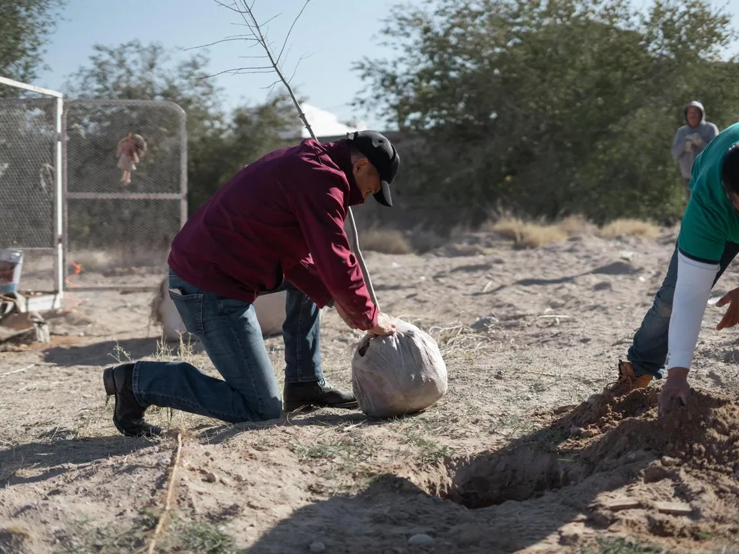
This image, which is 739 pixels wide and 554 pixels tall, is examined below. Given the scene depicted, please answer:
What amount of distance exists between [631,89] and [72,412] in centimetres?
1650

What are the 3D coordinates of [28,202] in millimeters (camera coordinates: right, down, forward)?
(-3793, -825, 9051)

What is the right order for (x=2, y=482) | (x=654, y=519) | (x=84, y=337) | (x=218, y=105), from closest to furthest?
(x=654, y=519) → (x=2, y=482) → (x=84, y=337) → (x=218, y=105)

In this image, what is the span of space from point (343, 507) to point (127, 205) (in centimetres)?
1216

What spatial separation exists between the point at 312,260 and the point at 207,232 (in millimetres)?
512

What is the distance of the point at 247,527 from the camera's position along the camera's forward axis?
9.56 ft

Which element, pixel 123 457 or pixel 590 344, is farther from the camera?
pixel 590 344

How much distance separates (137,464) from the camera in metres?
3.39

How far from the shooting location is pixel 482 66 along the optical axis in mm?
19903

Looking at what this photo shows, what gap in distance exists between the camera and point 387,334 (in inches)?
162

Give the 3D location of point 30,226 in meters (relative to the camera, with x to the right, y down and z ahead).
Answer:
(-3.79, -0.57, 9.10)

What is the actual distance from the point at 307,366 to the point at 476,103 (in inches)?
663

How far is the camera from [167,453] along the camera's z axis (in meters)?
3.48

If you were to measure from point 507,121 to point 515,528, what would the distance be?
17921mm

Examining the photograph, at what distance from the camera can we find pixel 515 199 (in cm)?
2040

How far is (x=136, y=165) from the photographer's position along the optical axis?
41.6ft

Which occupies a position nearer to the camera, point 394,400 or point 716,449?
point 716,449

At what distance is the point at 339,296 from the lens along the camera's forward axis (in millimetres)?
3649

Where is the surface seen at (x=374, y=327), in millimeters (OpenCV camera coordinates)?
(25, 240, 3893)

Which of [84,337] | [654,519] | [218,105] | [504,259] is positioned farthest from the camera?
[218,105]

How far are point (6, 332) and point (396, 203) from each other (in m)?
14.5

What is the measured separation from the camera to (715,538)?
2710mm
